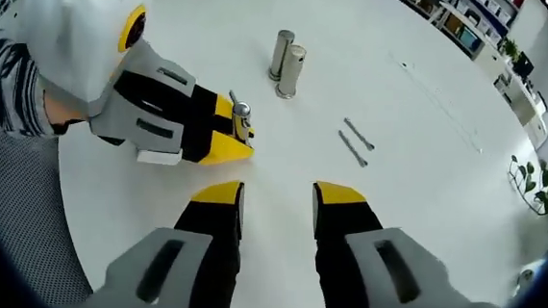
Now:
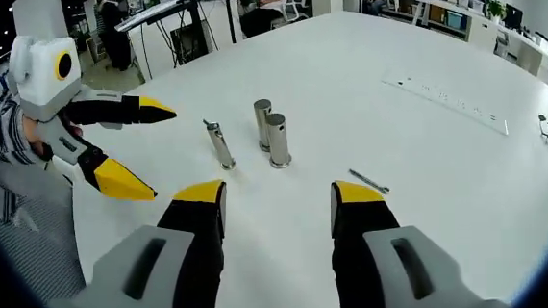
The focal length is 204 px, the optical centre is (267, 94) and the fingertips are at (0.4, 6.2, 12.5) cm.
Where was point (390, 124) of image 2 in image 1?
[387, 96]
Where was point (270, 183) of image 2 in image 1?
[273, 110]
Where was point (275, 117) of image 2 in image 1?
[297, 49]
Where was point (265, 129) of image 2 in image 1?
[280, 58]
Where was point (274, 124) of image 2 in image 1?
[295, 55]
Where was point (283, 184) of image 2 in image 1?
[284, 114]
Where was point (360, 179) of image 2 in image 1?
[352, 131]
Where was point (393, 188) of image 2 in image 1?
[377, 148]
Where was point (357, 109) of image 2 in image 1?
[361, 71]
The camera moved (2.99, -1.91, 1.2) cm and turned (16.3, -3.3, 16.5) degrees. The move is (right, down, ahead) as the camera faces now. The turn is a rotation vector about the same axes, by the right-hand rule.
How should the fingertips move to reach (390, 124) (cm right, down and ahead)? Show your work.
Match in image 1: (387, 96)
Lens distortion: too large to triangulate
Depth ≈ 25.0 cm
Right of the camera ≈ 17.6 cm
Down from the camera ≈ 4.3 cm
From the fingertips = (right, down, depth) − fingertips = (17.6, 4.3, 25.0) − (0.4, 6.2, 12.5) = (17.2, -1.9, 12.5) cm
Between the fingers? no
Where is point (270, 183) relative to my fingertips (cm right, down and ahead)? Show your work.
Match in image 1: (273, 110)
Lens distortion: small
Corrected for the turn = (273, 110) rotated by (-16.3, 3.3, -16.5) degrees = (299, 166)
Disparity in x = 299 − 270 = 29 px
Pixels from centre = 299 − 267 = 32 px
Depth = (focal length × move right − pixels from centre × move ahead) ÷ disparity = (204 × 2.99 − 32 × 1.2) ÷ 29 = (609.96 − 38.4) ÷ 29 = 571.56 ÷ 29 = 19.7 cm
Right of the camera ≈ 0.3 cm
Down from the camera ≈ 9.2 cm
From the fingertips = (right, down, depth) − fingertips = (0.3, 9.2, 19.7) − (0.4, 6.2, 12.5) = (-0.1, 3.0, 7.2) cm
Between the fingers? no
